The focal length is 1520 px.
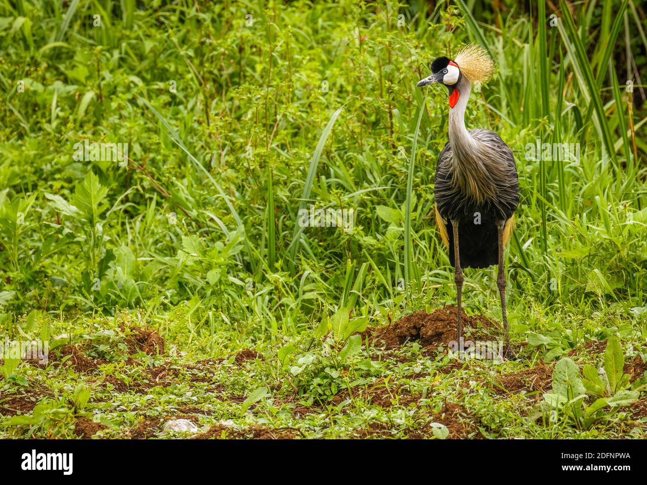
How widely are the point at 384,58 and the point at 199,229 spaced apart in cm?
205

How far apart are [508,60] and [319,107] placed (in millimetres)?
2815

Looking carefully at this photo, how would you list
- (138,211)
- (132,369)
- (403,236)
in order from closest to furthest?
(132,369)
(403,236)
(138,211)

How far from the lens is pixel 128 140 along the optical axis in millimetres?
13245

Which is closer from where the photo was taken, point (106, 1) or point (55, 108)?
point (55, 108)

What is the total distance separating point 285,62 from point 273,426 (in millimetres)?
5284

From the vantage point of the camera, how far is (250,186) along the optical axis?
11.8 meters

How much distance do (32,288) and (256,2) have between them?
6.22 metres

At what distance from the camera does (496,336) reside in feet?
29.6

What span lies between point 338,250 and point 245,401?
386 centimetres

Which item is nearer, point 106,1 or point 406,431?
point 406,431

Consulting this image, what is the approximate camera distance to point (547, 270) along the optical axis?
34.3ft

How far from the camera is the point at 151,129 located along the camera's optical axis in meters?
14.2

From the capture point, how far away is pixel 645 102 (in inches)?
635

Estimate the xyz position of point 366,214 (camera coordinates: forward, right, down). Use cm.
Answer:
(1156, 32, -21)

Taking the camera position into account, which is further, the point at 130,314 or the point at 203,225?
the point at 203,225

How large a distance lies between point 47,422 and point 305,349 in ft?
6.46

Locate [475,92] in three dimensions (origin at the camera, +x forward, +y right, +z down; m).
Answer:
(11.82, 1.19, -1.17)

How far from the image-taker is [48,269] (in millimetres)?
11026

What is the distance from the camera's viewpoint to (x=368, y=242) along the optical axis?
10789 mm

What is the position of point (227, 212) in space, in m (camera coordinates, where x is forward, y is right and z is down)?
(12.06, -0.76, -0.24)

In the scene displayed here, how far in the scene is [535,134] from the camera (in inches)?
478
